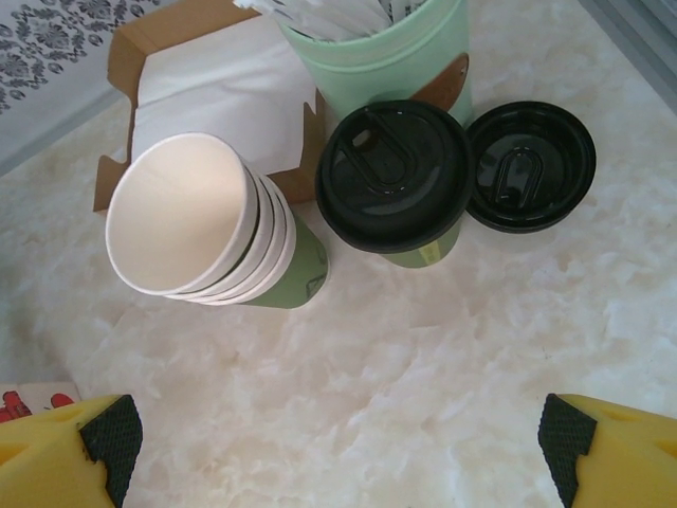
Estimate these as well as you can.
Project the centers of the takeout coffee and the loose black lid onto the image's horizontal axis. Which end of the resulting interval, left or right, comes from the takeout coffee? Left.
Which side of the loose black lid, left or right as the camera sees it, would you poke so that it slides farther from the takeout coffee? Left.
